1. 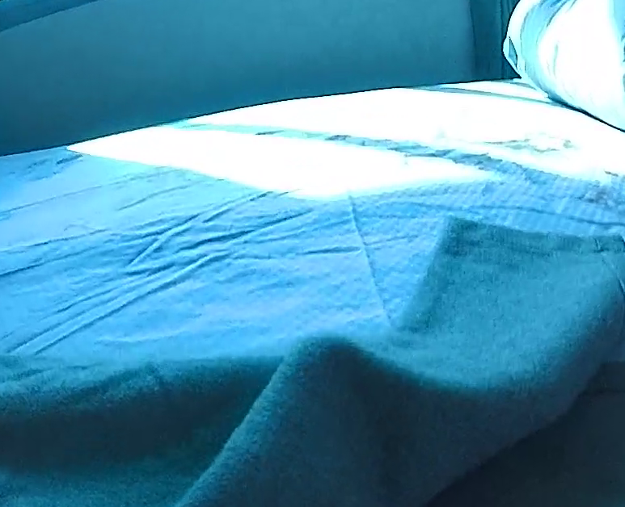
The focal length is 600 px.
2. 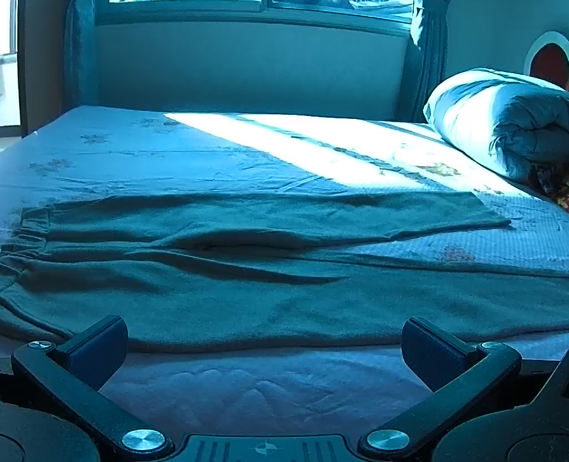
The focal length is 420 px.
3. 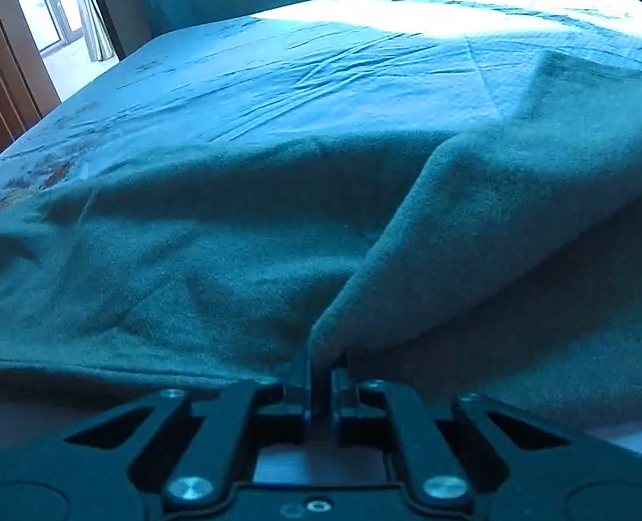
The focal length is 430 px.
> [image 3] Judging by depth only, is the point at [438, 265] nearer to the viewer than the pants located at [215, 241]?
yes
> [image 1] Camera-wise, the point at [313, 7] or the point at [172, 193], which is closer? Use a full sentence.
Out of the point at [313, 7] and the point at [172, 193], closest to the camera is the point at [172, 193].
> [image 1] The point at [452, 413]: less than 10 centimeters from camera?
no
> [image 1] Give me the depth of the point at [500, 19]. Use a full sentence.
The distance between the lens and the point at [500, 19] is 164.7 centimeters.
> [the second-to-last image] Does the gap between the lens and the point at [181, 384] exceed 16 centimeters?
yes
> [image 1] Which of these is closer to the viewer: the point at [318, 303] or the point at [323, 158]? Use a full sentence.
Measured from the camera, the closer of the point at [318, 303] and the point at [323, 158] is the point at [318, 303].
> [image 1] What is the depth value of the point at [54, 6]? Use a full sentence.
Judging by eye, the point at [54, 6] is 163.9 centimeters from the camera.
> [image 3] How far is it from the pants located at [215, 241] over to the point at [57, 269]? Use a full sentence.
Measured point to point, the pants located at [215, 241] and the point at [57, 269] are 12.6 centimeters apart.
